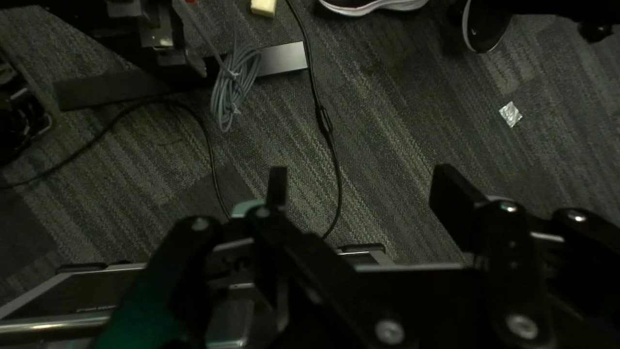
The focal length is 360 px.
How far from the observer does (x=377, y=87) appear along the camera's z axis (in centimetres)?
106.8

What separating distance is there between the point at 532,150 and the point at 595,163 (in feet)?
0.749

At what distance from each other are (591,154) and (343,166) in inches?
32.40

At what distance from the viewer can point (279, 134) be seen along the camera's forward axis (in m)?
1.043

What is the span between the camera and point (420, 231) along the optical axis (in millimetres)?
1119

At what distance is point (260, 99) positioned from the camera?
3.382 ft

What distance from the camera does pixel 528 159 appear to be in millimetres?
1139

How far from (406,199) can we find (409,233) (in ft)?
0.362

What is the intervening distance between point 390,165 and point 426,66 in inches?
12.54

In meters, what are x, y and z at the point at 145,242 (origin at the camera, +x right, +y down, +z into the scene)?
(-0.458, 0.186, 0.986)

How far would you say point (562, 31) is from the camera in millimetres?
1115

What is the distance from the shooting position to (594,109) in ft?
3.762

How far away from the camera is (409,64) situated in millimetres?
1073

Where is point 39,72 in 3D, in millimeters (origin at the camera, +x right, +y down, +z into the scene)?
(-704, -267, 926)

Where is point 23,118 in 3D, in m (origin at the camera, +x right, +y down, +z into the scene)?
(-0.713, -0.140, 0.884)

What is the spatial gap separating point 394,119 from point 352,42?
0.259 meters

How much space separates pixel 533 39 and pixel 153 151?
1187mm

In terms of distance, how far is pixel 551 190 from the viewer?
1159 mm
